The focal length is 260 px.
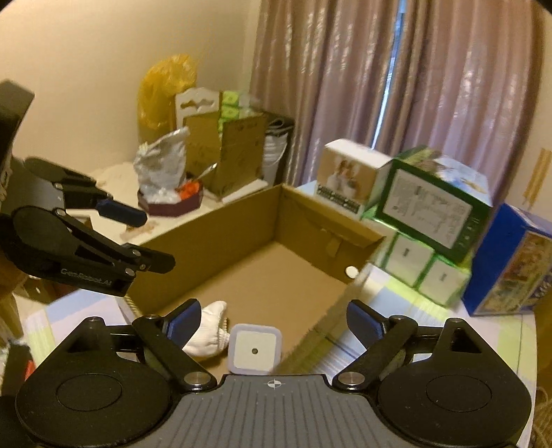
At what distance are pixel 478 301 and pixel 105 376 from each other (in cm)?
60.0

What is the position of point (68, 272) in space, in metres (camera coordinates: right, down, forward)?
(-0.117, 0.025, 0.113)

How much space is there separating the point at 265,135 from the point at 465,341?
157.2 cm

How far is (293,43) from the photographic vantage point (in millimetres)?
1527

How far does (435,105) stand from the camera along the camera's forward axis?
1139mm

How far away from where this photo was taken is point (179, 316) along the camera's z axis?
97 mm

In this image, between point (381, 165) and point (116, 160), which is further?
point (116, 160)

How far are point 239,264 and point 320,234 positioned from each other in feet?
0.523

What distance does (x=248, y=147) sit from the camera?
4.568 ft

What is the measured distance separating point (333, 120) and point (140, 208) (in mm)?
1242

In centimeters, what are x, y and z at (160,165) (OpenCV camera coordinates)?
(-53.9, -28.3, 113.5)

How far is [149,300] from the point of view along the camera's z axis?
1.126 ft

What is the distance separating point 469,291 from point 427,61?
1.259 meters

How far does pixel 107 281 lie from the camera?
0.135 metres

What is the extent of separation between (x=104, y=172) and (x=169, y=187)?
66.8 centimetres

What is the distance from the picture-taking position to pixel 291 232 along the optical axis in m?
0.517

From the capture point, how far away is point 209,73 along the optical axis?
1.661 m

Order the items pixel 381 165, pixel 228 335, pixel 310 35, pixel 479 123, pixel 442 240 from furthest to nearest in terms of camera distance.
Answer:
1. pixel 310 35
2. pixel 479 123
3. pixel 381 165
4. pixel 442 240
5. pixel 228 335

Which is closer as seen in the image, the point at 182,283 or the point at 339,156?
the point at 182,283

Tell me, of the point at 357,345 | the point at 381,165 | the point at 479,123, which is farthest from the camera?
the point at 479,123

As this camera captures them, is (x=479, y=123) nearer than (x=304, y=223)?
No

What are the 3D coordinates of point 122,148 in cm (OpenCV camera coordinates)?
(-100.7, -51.0, 147.4)

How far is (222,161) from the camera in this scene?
4.061 feet
